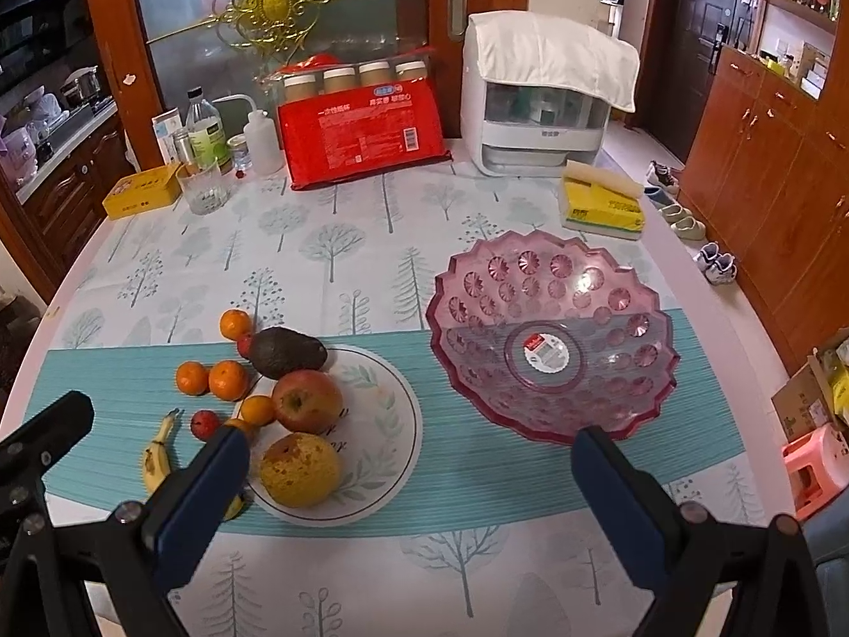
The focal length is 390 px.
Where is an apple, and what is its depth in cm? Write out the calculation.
Location: (307, 398)
Opposite edges: (274, 410), (341, 394)
Size in pixels = √((341 − 274)² + (410 − 394)²) = 69 px
Physical size ≈ 6.6 cm
Distance from the camera = focal length × physical size ÷ size in pixels = 390 × 6.6 ÷ 69 = 37.3 cm
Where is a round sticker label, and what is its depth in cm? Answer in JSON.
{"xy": [545, 352], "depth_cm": 43.3}
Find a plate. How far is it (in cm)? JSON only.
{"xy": [378, 433], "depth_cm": 38.1}
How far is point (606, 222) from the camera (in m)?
0.55
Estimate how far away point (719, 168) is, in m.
1.52
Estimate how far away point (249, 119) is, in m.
0.63
